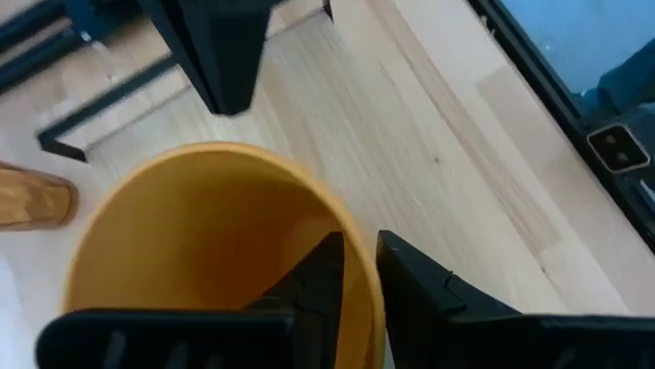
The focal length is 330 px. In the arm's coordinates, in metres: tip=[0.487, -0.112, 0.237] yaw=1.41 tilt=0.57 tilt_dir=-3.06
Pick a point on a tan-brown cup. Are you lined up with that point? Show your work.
Tan-brown cup: pixel (219, 214)
Going straight down, the gripper lands at: (376, 253)
Gap right in the picture ~ -0.055 m
Gap up in the picture ~ 0.013 m
Picture right, in the arm's axes = (cos(yaw), sin(yaw)) = (cos(1.41), sin(1.41)) = (0.160, 0.987)
Picture up, in the arm's axes = (-sin(yaw), cos(yaw)) = (-0.987, 0.160)
Move = gap right * picture right + gap up * picture up = -0.055 * (0.160, 0.987) + 0.013 * (-0.987, 0.160) = (-0.022, -0.052) m
Goal = tip + move = (0.487, -0.112) + (-0.022, -0.052) = (0.465, -0.164) m
Length of the move = sqrt((-0.022)**2 + (-0.052)**2) = 0.056 m
Lined up (within 0.02 m)? 0.056 >= 0.02, so no
